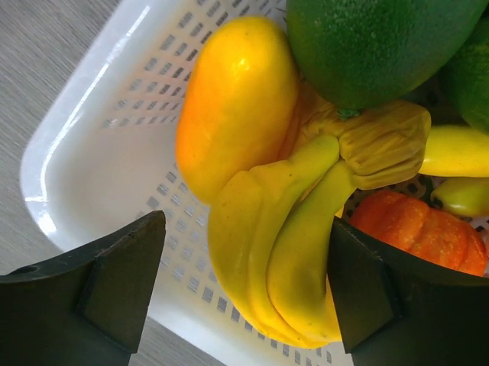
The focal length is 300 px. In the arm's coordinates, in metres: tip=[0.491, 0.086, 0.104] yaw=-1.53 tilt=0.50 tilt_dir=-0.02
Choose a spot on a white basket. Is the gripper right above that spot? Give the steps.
White basket: pixel (99, 168)
Going straight down, the gripper lands at: (240, 218)
Gap right in the image ≈ -0.067 m
Gap up in the image ≈ 0.026 m
Image right, in the arm's axes = (cos(yaw), sin(yaw)) = (cos(-1.53), sin(-1.53)) = (0.041, -0.999)
Image up, in the arm's axes = (-sin(yaw), cos(yaw)) = (0.999, 0.041)
Move = gap right × image right + gap up × image up = -0.067 × (0.041, -0.999) + 0.026 × (0.999, 0.041) = (0.023, 0.068) m
Target = tip + move = (0.491, 0.086) + (0.023, 0.068) = (0.514, 0.154) m
Distance to move = √(0.023² + 0.068²) = 0.072 m
Lined up (within 0.02 m)? 0.072 ≥ 0.02, so no
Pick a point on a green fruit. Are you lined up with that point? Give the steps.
Green fruit: pixel (364, 52)
Going straight down, the gripper lands at: (240, 218)
Gap right in the image ≈ 0.037 m
Gap up in the image ≈ 0.076 m
Image right, in the arm's axes = (cos(yaw), sin(yaw)) = (cos(-1.53), sin(-1.53)) = (0.041, -0.999)
Image up, in the arm's axes = (-sin(yaw), cos(yaw)) = (0.999, 0.041)
Move = gap right × image right + gap up × image up = 0.037 × (0.041, -0.999) + 0.076 × (0.999, 0.041) = (0.077, -0.034) m
Target = tip + move = (0.491, 0.086) + (0.077, -0.034) = (0.568, 0.052) m
Distance to move = √(0.077² + (-0.034)²) = 0.084 m
Lined up (within 0.02 m)? 0.084 ≥ 0.02, so no
